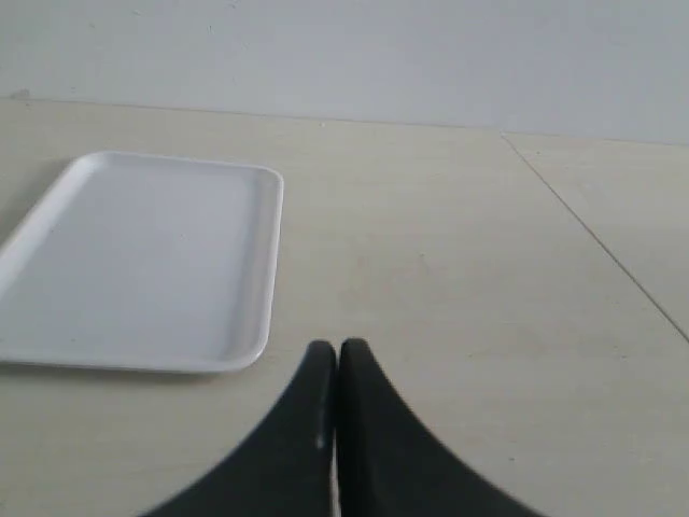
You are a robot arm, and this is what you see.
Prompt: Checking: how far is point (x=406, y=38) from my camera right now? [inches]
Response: 24.7 inches

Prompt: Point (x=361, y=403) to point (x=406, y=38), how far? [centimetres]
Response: 60.3 centimetres

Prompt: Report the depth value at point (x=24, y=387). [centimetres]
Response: 29.9 centimetres

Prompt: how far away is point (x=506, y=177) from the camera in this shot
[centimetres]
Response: 59.9 centimetres

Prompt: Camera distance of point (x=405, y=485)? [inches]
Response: 2.6 inches

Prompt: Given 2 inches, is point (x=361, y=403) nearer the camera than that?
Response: No

